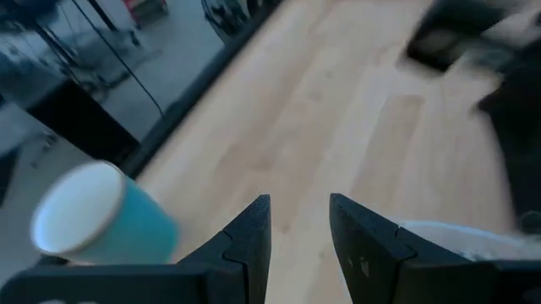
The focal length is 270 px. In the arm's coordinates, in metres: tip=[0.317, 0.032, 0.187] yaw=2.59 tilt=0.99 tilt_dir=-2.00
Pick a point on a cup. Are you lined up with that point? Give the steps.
Cup: pixel (96, 224)
Going straight down, the gripper lands at: (322, 293)
Offset right in the image ~ -0.189 m
Offset up in the image ~ 0.044 m
Image right, in the arm's axes = (cos(yaw), sin(yaw)) = (cos(2.59), sin(2.59)) = (-0.852, 0.524)
Image up, in the arm's axes = (-sin(yaw), cos(yaw)) = (-0.524, -0.852)
Move = offset right * image right + offset up * image up = -0.189 * (-0.852, 0.524) + 0.044 * (-0.524, -0.852) = (0.138, -0.137) m
Target = tip + move = (0.317, 0.032) + (0.138, -0.137) = (0.455, -0.105) m
Length of the move = sqrt(0.138**2 + (-0.137)**2) = 0.194 m
Lined up (within 0.02 m)? 0.194 >= 0.02, so no
